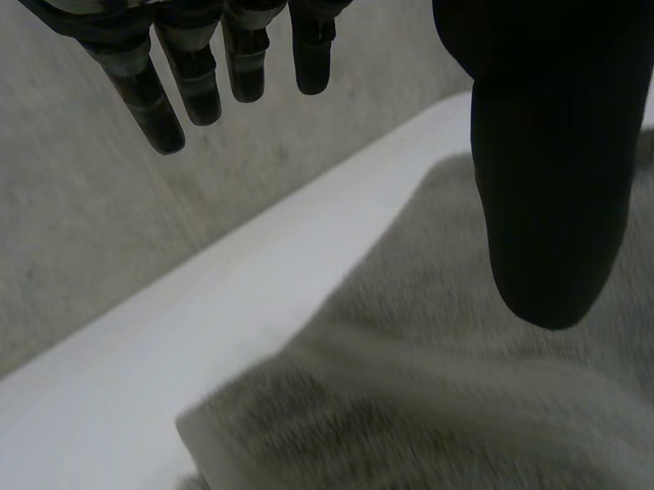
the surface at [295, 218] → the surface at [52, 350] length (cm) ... 38
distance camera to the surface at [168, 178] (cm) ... 62
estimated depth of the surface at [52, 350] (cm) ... 54
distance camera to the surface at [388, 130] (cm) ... 85
